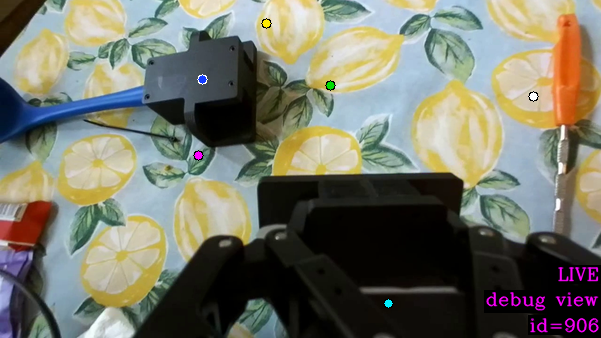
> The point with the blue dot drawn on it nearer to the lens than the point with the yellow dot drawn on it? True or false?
True
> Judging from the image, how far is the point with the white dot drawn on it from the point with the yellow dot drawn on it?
25.3cm
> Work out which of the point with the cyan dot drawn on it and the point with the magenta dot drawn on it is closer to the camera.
The point with the cyan dot drawn on it
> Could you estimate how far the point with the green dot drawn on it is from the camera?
31.6cm
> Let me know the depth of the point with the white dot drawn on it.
28.1cm
